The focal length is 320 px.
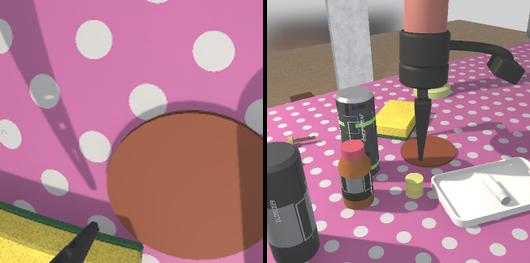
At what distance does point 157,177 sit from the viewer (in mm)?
162

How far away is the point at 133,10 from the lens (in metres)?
0.134

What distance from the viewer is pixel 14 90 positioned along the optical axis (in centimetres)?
16.7

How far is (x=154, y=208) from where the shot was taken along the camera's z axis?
0.560ft

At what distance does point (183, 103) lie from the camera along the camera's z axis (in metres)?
0.146

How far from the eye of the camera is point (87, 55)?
14.8 cm

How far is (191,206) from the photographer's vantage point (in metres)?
0.164

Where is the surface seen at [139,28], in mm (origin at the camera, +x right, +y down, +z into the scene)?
(2, -44, 137)

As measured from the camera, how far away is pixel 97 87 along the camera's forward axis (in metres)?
0.154

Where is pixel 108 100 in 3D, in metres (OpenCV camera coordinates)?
(-0.011, -0.015, 0.155)

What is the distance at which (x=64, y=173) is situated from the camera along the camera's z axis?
18.1cm
